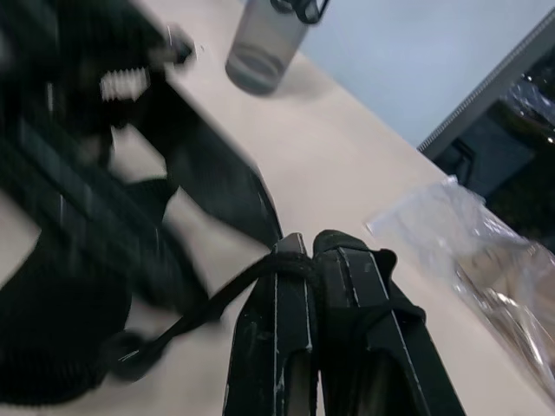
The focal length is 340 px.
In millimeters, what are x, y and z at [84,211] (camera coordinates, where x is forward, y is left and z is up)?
(80, 45, -1)

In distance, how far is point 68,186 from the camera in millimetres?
81

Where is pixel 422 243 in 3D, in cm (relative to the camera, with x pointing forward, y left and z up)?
(42.0, -18.5, -4.4)

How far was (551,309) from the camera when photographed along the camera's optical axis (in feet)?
1.259

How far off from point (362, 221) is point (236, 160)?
0.294 m

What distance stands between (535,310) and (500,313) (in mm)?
35

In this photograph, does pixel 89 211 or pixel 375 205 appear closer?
pixel 89 211

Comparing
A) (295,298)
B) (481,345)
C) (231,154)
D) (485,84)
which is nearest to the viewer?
(295,298)

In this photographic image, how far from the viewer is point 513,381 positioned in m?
0.343

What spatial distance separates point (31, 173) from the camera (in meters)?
0.080

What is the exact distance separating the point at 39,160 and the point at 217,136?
70 millimetres

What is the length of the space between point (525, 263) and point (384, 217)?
0.174 m

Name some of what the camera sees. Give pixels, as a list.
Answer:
- thin dark cord [218,299]

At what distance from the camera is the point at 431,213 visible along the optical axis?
45.2 centimetres

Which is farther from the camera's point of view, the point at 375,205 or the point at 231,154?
the point at 375,205

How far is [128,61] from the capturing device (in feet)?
0.362

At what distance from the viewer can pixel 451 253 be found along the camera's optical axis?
0.426m

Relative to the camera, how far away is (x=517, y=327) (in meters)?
0.392
